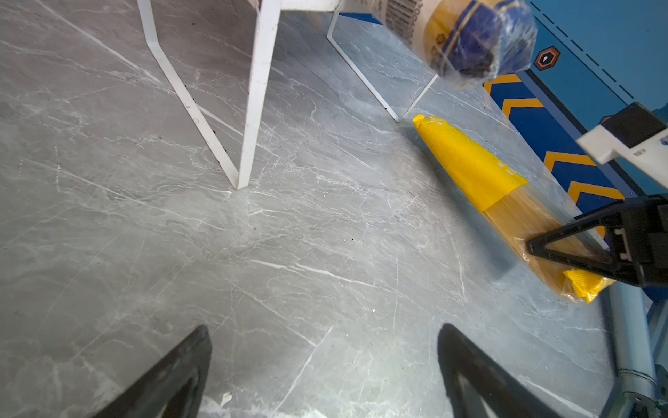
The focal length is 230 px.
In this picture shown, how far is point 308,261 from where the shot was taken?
226 millimetres

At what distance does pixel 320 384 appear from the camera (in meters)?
0.19

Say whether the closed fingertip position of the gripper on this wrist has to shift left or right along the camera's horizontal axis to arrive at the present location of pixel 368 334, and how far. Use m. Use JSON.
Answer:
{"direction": "right", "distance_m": 0.041}

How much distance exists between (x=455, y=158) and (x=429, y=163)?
0.149ft

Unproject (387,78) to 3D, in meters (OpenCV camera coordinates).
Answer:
(0.117, -0.224, 0.443)

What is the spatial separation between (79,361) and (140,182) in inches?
4.87

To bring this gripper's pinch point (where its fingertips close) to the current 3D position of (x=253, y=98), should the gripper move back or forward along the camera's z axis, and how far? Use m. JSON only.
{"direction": "forward", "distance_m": 0.053}

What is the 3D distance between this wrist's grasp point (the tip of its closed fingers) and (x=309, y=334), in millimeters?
117

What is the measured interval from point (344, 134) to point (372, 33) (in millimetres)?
322

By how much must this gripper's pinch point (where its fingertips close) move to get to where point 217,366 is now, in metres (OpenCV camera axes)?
(-0.076, 0.057, 0.073)

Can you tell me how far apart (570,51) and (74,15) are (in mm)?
866

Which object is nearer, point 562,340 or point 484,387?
point 484,387

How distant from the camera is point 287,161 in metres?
0.27

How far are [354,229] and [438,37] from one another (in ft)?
0.60

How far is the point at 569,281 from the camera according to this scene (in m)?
0.24

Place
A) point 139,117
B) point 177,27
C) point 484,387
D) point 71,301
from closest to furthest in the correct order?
point 484,387 → point 71,301 → point 139,117 → point 177,27

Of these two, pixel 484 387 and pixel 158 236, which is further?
pixel 158 236

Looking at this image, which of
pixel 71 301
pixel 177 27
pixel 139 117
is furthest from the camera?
pixel 177 27

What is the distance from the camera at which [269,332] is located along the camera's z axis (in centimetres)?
18.8

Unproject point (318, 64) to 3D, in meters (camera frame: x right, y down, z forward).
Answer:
(-0.011, -0.212, 0.379)

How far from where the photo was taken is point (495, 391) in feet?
0.22

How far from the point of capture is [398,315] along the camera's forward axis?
0.24 meters

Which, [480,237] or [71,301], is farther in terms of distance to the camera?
[480,237]

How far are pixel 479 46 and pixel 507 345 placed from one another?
30.9 centimetres

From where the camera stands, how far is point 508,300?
0.30m

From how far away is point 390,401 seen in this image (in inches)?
7.80

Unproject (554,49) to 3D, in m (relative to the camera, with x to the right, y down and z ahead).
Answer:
(0.526, -0.333, 0.537)
